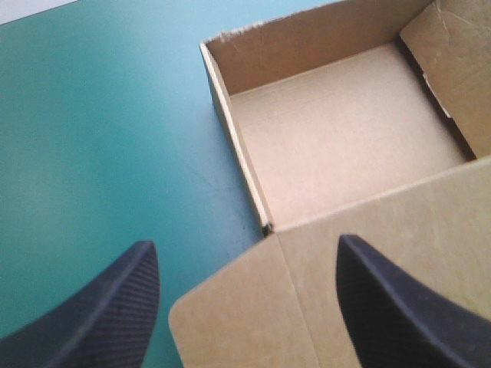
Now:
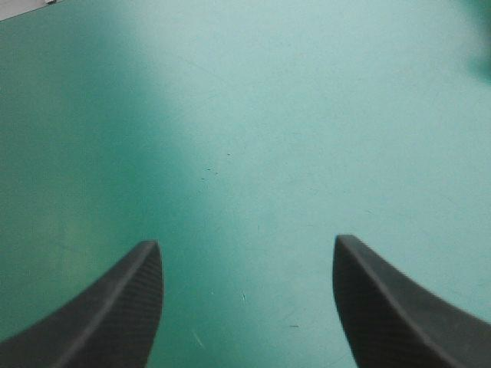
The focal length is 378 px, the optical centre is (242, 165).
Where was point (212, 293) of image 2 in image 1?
out of view
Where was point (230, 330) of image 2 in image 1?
out of view
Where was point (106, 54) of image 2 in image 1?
[52, 125]
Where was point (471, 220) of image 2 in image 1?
out of view
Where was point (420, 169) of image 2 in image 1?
hidden
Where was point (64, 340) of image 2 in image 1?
on the gripper
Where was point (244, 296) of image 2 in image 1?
out of view
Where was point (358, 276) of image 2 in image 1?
on the gripper
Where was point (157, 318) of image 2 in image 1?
on the gripper
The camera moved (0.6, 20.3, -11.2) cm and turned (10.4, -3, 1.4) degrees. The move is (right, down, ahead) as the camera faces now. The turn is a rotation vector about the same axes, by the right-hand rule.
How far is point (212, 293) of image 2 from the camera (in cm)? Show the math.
In image 1: out of view, so can't triangulate
Estimated depth ≈ 36.7 cm
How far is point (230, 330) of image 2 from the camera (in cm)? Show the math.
In image 1: out of view, so can't triangulate
Estimated depth ≈ 34.8 cm
